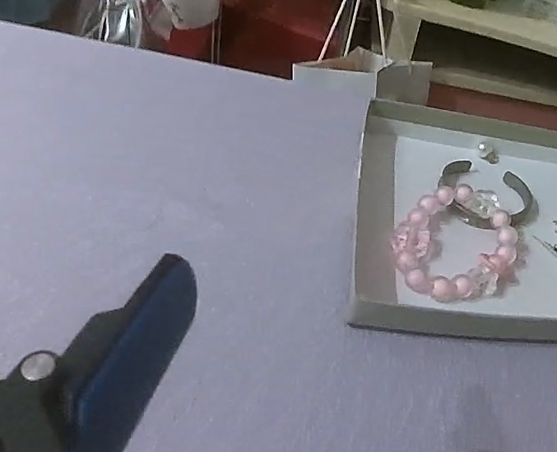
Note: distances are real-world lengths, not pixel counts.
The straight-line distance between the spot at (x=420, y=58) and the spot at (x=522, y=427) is 60.2 centimeters.
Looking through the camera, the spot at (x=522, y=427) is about 21.4 centimeters away.
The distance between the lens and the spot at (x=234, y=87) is 41.3 centimeters.
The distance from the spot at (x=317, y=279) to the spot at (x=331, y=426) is 8.8 centimeters.
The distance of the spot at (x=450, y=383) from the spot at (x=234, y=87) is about 29.0 centimeters.
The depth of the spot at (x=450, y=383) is 23.4 centimeters.
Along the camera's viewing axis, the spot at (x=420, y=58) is 69.3 centimeters out.
